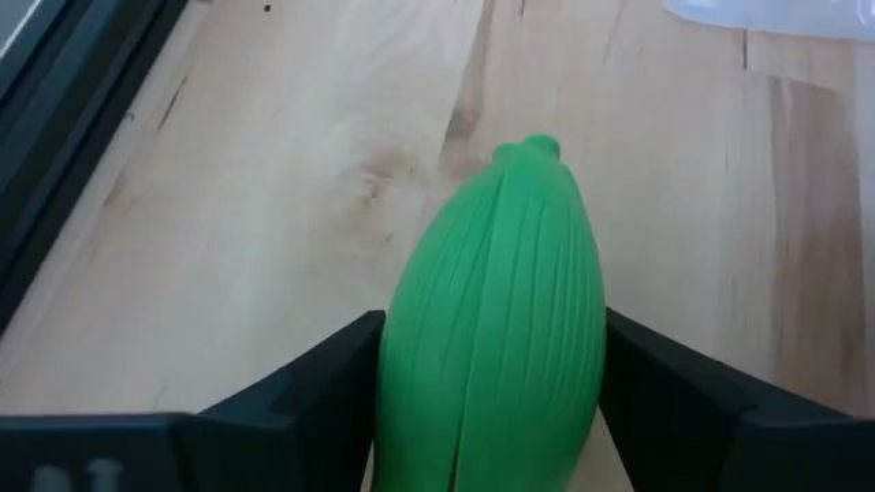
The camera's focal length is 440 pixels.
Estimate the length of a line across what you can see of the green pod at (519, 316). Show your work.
Real size ≈ 4.1 cm
Opposite edges: (389, 309), (604, 322)
Size in pixels = √((604 − 389)² + (322 − 309)²) = 215 px
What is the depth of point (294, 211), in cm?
12.8
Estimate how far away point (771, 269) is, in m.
0.130
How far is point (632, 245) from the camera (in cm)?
13.0
